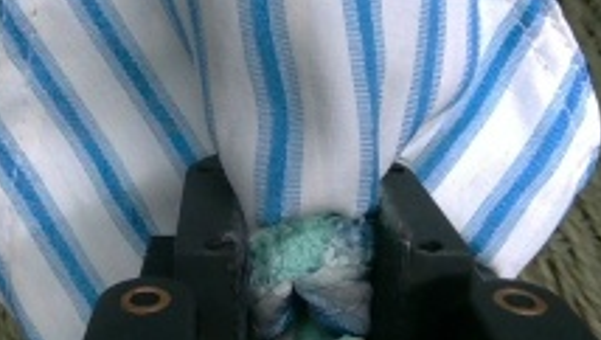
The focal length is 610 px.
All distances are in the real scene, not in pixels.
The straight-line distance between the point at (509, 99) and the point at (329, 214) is 4 centimetres.
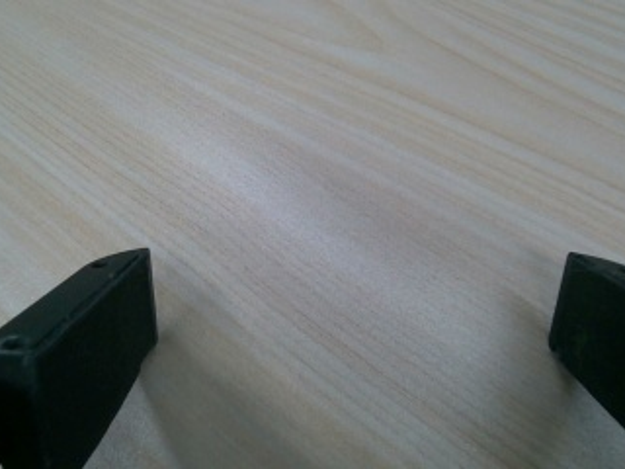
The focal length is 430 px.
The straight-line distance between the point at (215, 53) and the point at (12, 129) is 7 centimetres.
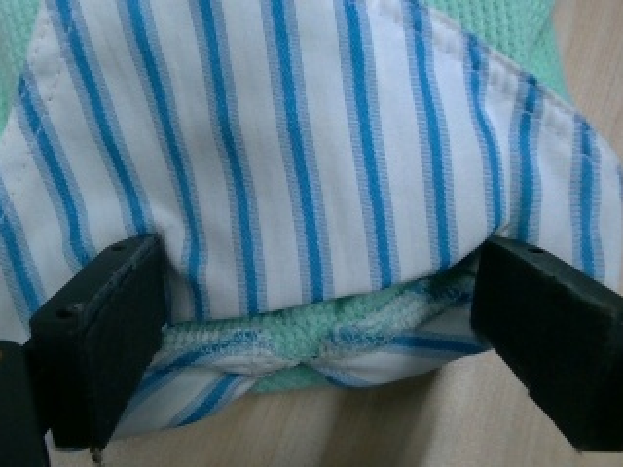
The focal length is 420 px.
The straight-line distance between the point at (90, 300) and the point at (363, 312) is 6 centimetres.
